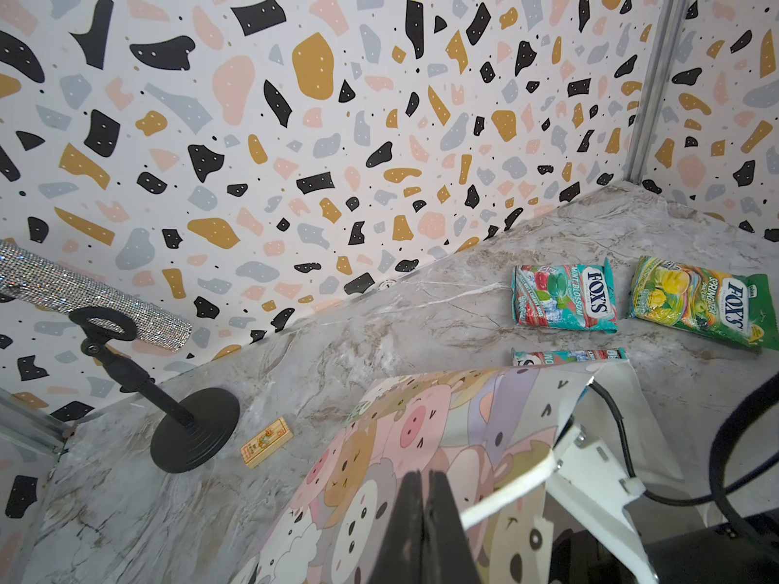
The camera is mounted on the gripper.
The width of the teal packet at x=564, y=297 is 15 centimetres.
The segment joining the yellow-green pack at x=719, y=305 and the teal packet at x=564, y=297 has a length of 20 centimetres.
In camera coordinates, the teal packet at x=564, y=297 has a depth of 48 centimetres.
